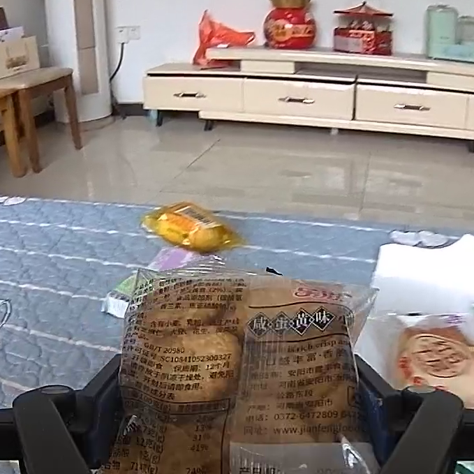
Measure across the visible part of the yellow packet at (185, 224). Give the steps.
Real span ≈ 9.2 cm
Opposite edges: (155, 209), (228, 247)
Apparent span = √((228 − 155)² + (247 − 209)²) = 82 px
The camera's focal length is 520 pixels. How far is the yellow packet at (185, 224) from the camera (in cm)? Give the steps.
Depth = focal length × real span ÷ apparent span = 520 × 9.2 ÷ 82 = 58.3 cm
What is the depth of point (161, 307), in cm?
11.7
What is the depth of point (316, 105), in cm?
245.3
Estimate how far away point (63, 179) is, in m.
2.11
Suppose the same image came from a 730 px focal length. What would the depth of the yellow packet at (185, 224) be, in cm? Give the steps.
Depth = focal length × real span ÷ apparent span = 730 × 9.2 ÷ 82 = 81.9 cm
